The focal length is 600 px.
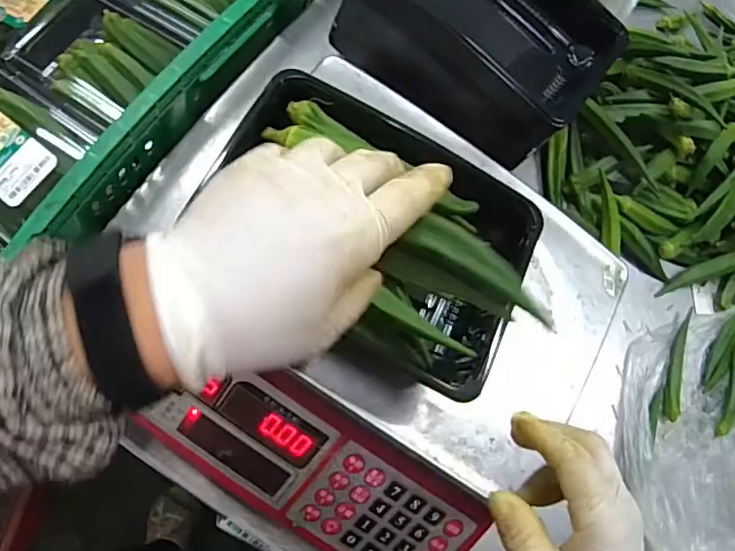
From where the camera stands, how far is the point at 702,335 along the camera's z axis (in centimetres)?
58.7

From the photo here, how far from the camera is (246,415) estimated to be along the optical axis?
1.292 feet

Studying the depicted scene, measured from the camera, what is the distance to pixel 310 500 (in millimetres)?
399

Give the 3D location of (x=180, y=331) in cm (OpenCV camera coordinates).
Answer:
(-6.2, 1.9, 19.2)

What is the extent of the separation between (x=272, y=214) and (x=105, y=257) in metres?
0.06

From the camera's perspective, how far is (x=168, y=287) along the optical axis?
19.5cm

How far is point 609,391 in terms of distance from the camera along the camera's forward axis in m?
0.54

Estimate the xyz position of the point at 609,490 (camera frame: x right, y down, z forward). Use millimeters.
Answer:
(118, 99, 254)

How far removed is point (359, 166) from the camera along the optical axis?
243mm

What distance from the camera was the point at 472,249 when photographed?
0.26m

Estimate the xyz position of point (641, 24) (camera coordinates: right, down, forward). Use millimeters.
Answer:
(388, -342, 710)

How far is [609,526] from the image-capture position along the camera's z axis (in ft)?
0.80

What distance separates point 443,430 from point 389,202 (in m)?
0.20

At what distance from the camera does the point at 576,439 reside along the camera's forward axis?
0.28 metres
